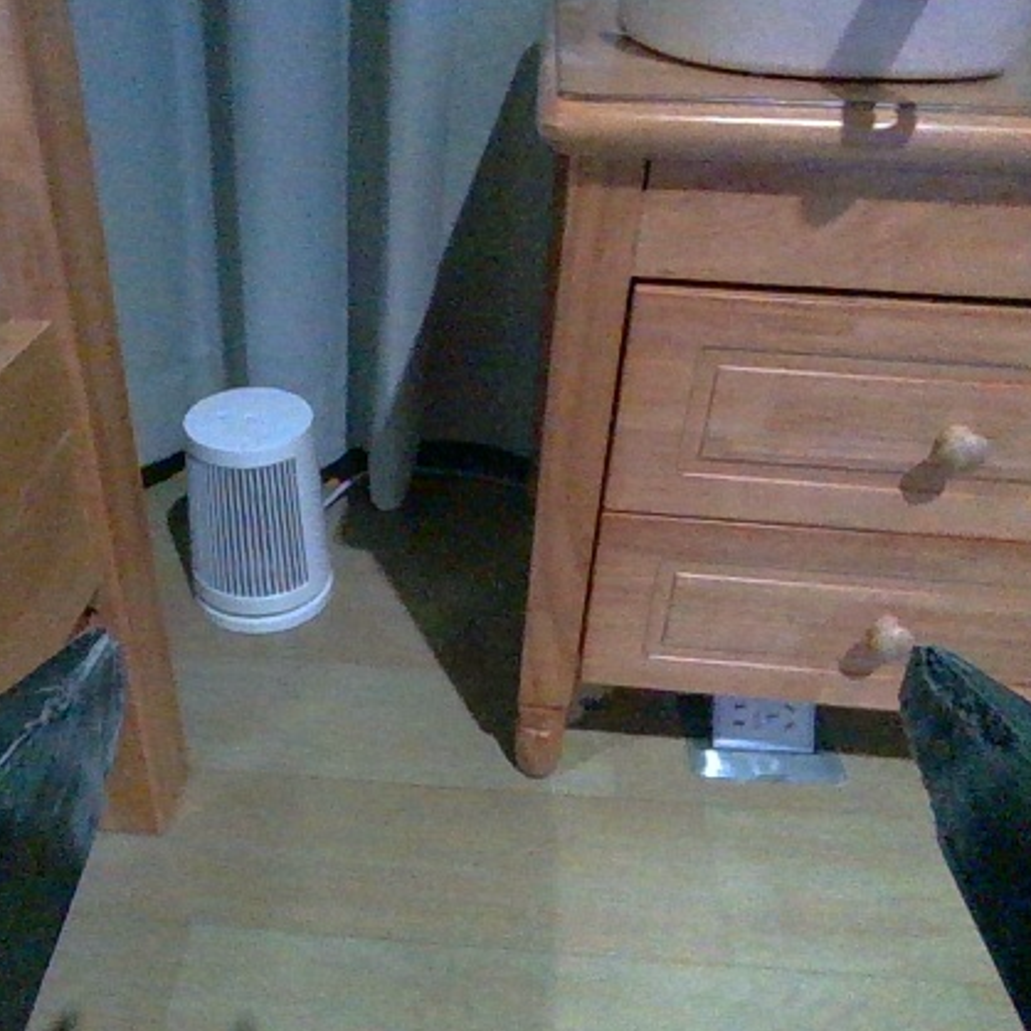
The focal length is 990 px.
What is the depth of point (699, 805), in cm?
73.4
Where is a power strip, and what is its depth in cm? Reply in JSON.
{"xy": [755, 726], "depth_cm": 79.7}
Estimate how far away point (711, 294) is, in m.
0.528
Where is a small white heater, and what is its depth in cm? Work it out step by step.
Location: (255, 506)
Edges: (239, 387), (269, 632)
Span in pixels = √((269 − 239)² + (632 − 387)²) = 247 px
Real span ≈ 22.8 cm
Depth = focal length × real span ÷ span in pixels = 990 × 22.8 ÷ 247 = 91.4 cm
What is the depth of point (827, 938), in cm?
64.8
